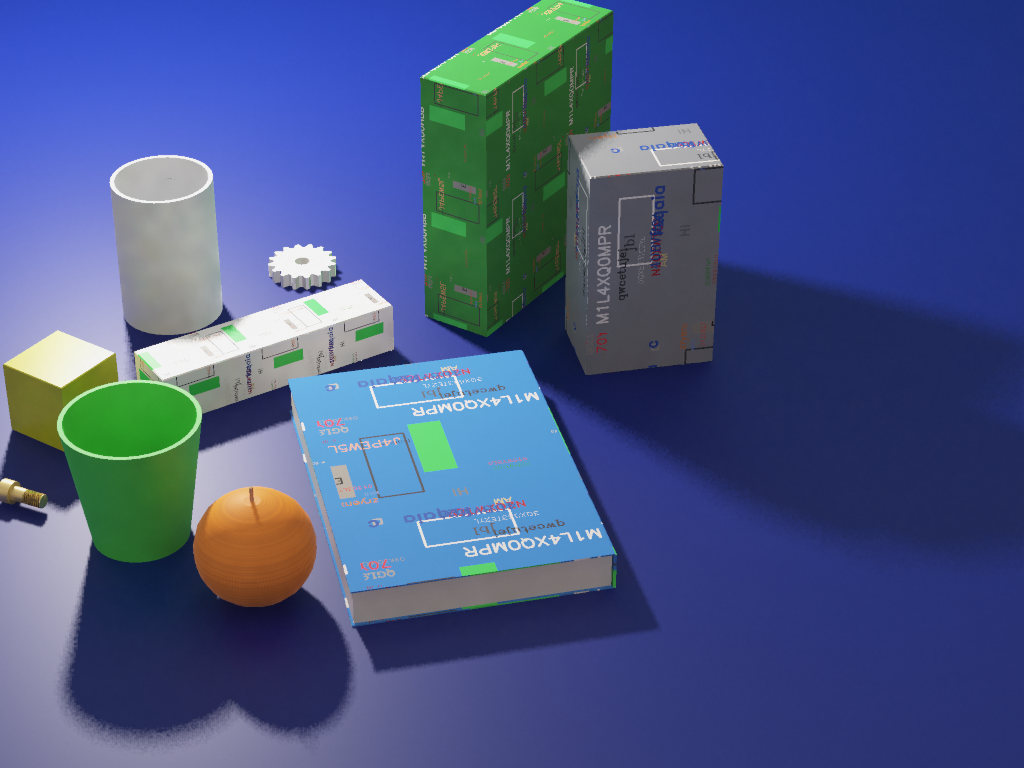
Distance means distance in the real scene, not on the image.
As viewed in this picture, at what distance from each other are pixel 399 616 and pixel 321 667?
0.065 metres

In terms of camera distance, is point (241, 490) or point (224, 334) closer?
point (241, 490)

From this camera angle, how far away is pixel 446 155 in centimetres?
163.0

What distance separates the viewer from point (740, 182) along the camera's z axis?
189.5cm

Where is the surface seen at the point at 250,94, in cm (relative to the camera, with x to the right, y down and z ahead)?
(-23.0, -25.4, 203.1)

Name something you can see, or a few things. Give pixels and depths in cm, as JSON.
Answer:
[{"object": "cup", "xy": [134, 488], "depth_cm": 142.1}, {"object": "book", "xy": [446, 488], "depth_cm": 148.6}]

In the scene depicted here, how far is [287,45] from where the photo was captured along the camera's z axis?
6.945ft

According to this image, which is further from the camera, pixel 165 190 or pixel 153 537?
pixel 165 190

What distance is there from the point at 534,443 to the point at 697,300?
0.605ft

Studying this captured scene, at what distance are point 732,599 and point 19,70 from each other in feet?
3.133

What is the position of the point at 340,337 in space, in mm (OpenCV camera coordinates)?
(-122, -33, 1643)

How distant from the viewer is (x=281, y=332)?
5.330ft

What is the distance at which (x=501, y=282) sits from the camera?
5.525 feet

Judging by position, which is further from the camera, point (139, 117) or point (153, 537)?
point (139, 117)

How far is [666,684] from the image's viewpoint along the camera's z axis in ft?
4.479

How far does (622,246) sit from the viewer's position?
1.596m

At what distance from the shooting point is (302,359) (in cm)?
163.3

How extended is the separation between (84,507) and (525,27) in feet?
1.612
